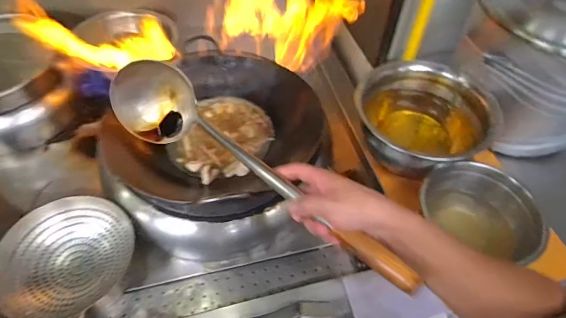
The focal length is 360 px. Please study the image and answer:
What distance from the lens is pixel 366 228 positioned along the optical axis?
423mm

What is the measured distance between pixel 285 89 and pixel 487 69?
0.417 metres

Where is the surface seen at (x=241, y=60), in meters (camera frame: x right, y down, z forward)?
(-0.098, -0.231, 0.853)

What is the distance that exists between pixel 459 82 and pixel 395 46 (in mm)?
204

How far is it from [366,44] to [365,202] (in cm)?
70.4

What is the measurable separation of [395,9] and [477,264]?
641mm

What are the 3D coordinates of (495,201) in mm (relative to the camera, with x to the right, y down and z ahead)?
(402, 80, 691)

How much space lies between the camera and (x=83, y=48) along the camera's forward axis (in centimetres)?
77.8

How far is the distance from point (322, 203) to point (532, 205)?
0.450 m

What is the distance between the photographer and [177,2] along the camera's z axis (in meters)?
1.147

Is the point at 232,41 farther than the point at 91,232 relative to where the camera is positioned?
Yes

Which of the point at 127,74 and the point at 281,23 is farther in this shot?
the point at 281,23

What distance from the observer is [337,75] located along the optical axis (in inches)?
41.25

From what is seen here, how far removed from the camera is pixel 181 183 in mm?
745

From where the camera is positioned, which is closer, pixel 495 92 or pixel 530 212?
pixel 530 212

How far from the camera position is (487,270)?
0.394 meters

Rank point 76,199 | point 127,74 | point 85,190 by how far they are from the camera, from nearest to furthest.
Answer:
point 127,74 → point 76,199 → point 85,190

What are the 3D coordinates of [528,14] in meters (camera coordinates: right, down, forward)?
(0.497, -0.294, 0.738)

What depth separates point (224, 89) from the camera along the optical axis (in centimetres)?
88.7

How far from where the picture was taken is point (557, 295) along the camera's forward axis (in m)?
0.368

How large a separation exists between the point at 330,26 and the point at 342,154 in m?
0.367

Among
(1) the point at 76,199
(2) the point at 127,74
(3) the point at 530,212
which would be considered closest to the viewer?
(2) the point at 127,74

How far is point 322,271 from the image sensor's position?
0.740 m
